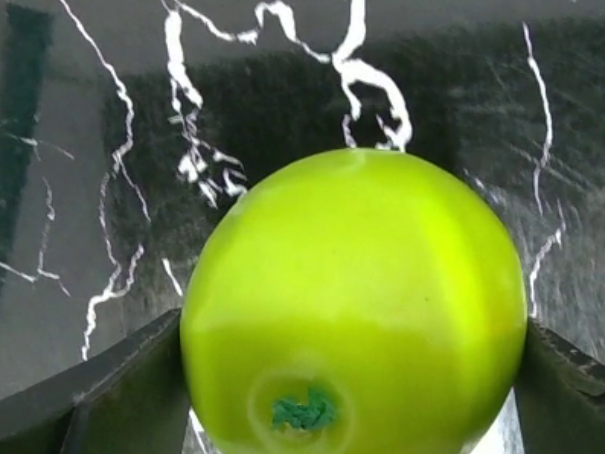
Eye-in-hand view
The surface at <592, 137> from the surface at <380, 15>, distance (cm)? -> Roughly 7.2 centimetres in a straight line.
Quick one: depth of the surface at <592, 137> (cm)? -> 16.9 centimetres.
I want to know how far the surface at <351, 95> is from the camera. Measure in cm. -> Looks like 17.3 centimetres.
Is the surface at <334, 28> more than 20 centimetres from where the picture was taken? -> No
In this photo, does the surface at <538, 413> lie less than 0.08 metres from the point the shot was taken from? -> No
